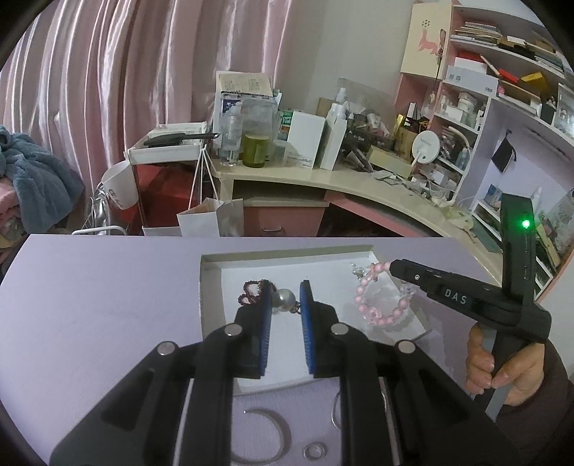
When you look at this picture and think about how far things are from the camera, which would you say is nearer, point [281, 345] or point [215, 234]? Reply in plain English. Point [281, 345], I think.
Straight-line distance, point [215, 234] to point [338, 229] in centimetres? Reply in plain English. roughly 68.4 cm
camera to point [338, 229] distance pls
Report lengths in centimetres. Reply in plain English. About 109.2 cm.
